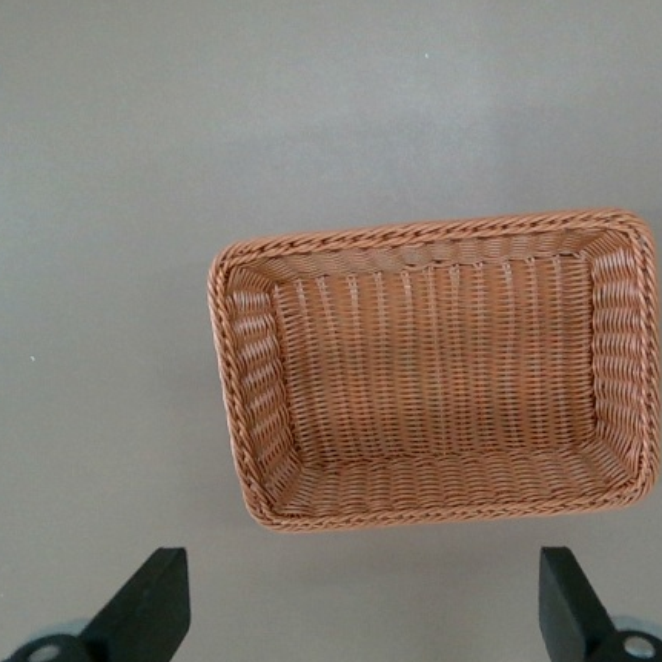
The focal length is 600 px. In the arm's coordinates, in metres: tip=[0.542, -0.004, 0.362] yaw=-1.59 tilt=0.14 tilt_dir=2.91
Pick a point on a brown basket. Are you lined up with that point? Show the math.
Brown basket: at (433, 370)
Where the gripper would land: (402, 314)
Offset right in the image ≈ 0.026 m
Offset up in the image ≈ -0.051 m
Image right, in the arm's axes = (cos(yaw), sin(yaw)) = (cos(-1.59), sin(-1.59)) = (-0.019, -1.000)
Image up, in the arm's axes = (-sin(yaw), cos(yaw)) = (1.000, -0.019)
Move = offset right × image right + offset up × image up = 0.026 × (-0.019, -1.000) + (-0.051) × (1.000, -0.019) = (-0.051, -0.025) m
Goal = tip + move = (0.542, -0.004) + (-0.051, -0.025) = (0.491, -0.029) m
Length of the move = √((-0.051)² + (-0.025)²) = 0.057 m
Lined up (within 0.02 m)? 0.057 ≥ 0.02, so no
